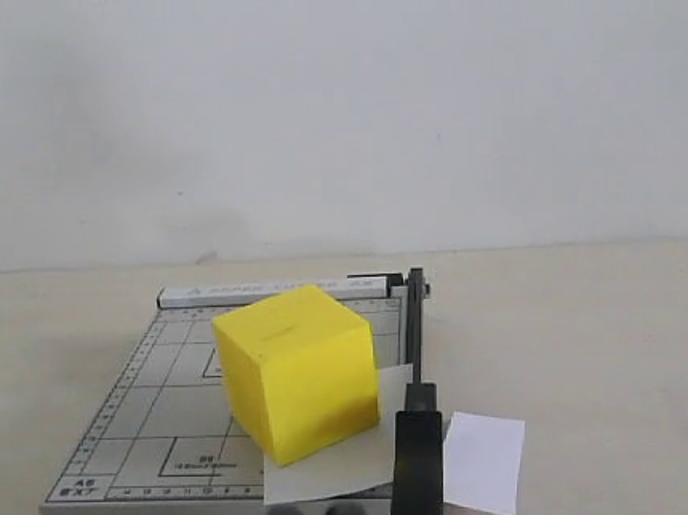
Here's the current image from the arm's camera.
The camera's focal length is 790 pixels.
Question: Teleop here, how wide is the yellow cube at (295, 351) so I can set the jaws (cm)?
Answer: 8 cm

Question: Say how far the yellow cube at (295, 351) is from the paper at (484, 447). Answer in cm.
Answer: 10 cm

